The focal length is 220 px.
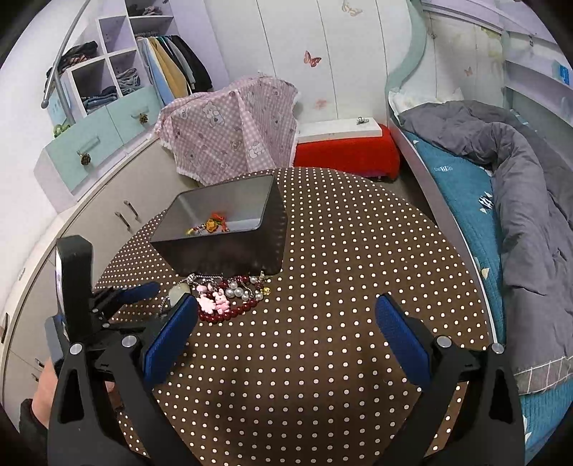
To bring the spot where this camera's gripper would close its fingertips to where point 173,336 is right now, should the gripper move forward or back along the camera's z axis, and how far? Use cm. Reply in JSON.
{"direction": "back", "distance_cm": 5.2}

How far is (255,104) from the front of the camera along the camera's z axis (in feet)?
2.99

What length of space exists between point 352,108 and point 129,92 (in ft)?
4.79

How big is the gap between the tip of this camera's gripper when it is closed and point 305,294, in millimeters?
85

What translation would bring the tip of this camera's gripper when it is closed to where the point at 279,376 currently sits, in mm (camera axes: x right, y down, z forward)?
(-6, 81, 27)

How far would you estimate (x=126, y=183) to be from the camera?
74.9 centimetres

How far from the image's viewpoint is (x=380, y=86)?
120.1 cm

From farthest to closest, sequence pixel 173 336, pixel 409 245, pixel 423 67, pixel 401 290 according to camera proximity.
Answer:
pixel 423 67
pixel 409 245
pixel 401 290
pixel 173 336

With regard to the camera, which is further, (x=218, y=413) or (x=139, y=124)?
(x=139, y=124)

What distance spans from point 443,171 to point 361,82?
0.94 meters

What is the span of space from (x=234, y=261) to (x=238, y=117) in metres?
0.85

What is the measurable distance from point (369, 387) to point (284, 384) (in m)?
0.07

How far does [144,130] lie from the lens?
0.90 meters

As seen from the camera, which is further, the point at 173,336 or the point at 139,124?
the point at 139,124

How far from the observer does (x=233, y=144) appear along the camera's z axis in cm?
95.5

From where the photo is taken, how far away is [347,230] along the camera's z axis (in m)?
0.26

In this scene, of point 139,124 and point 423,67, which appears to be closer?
point 139,124

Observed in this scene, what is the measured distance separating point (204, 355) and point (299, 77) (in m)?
1.65

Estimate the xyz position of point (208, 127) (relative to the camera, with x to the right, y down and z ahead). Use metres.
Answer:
(-0.367, -0.506, 0.920)

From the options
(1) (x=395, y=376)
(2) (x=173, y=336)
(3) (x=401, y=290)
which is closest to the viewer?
(2) (x=173, y=336)

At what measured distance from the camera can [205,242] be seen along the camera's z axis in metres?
0.21

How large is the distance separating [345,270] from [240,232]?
110mm

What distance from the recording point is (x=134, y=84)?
2.634 feet

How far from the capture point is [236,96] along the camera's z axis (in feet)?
2.62

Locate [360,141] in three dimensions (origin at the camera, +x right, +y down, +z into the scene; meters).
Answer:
(0.459, -0.567, 1.226)

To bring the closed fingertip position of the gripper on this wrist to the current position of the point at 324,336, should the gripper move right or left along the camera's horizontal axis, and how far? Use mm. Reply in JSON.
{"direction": "right", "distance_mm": 33}

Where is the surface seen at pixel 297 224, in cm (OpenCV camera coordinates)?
(1.5, -1.2, 28.2)
